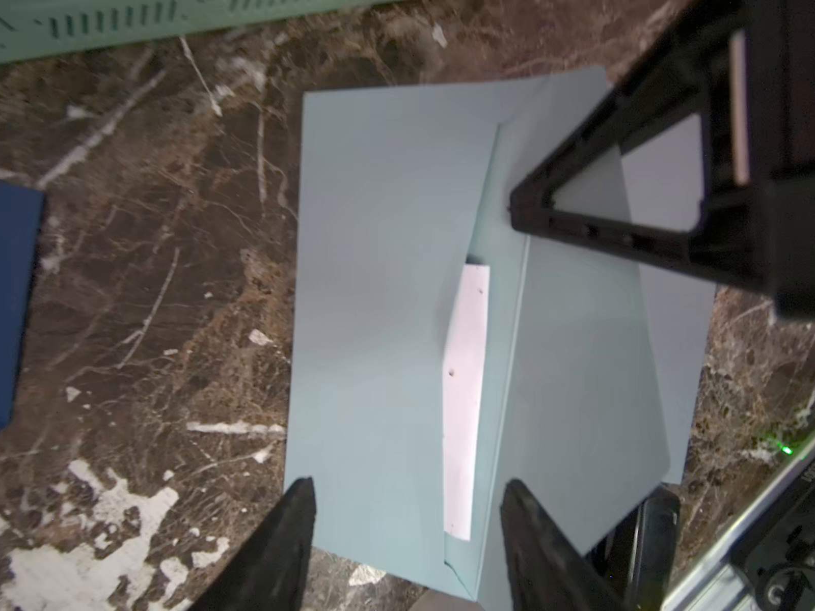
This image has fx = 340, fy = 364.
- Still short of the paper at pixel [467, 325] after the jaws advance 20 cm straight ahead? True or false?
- false
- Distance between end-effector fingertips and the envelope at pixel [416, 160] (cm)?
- From the fingertips, the distance to the envelope at pixel [416, 160] comes to 13 cm.
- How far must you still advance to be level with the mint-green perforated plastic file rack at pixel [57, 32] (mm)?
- The axial distance from the jaws to the mint-green perforated plastic file rack at pixel [57, 32] is 127 mm.
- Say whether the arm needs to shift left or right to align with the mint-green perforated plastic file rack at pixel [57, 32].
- Relative to the gripper, the mint-green perforated plastic file rack at pixel [57, 32] is on the left.
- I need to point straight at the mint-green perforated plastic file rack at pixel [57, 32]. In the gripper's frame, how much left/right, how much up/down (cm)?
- The alignment correction needed for the mint-green perforated plastic file rack at pixel [57, 32] in the gripper's own frame is 16 cm to the left and 12 cm up.
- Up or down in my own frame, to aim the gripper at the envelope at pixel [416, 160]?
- For pointing at the envelope at pixel [416, 160], the required vertical shift in the tool frame is up.
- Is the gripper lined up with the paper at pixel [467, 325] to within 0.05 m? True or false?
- true
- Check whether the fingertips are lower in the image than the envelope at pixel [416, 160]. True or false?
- True.
